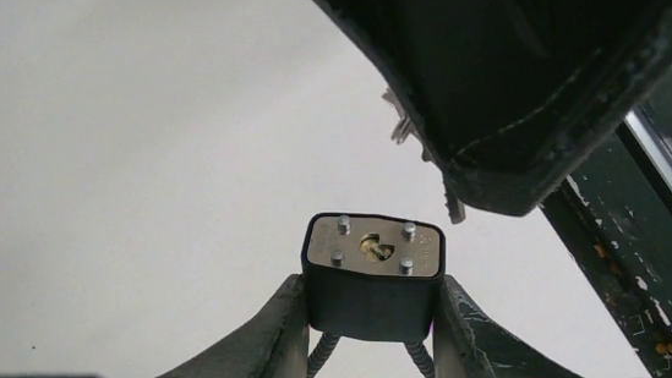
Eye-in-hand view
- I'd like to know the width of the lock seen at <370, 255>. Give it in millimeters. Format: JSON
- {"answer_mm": 32}
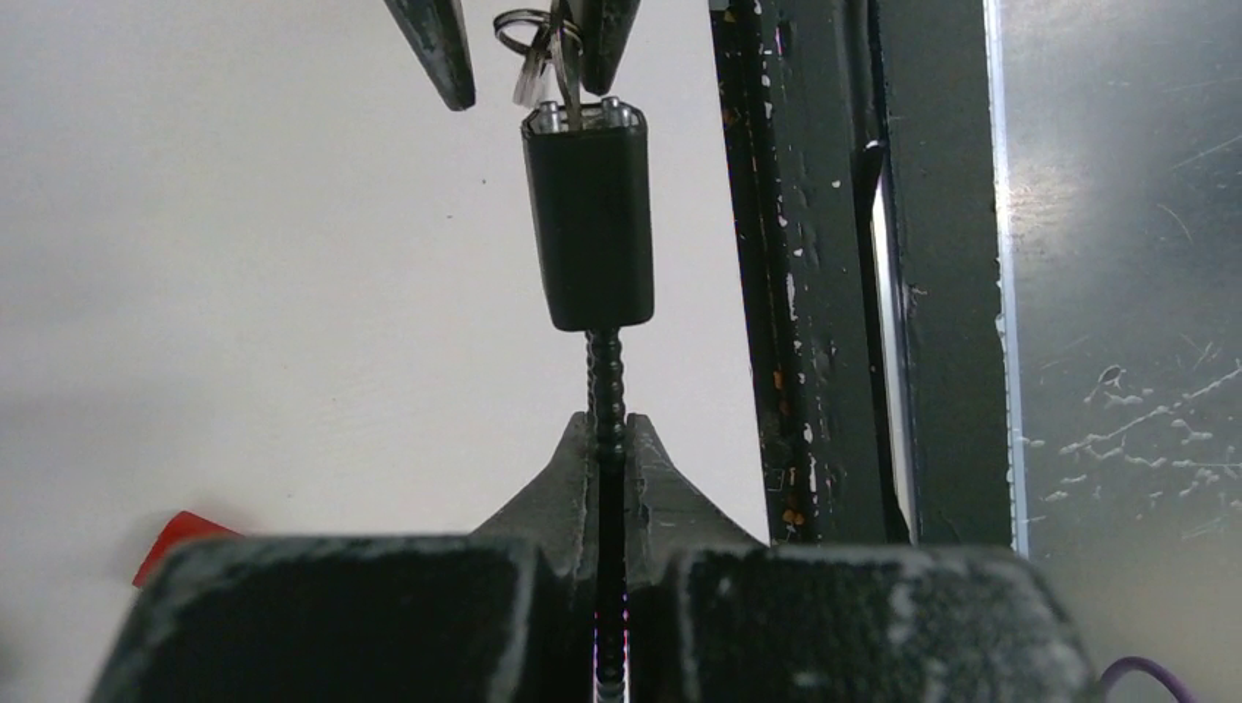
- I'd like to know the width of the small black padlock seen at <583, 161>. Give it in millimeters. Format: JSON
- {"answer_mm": 18}
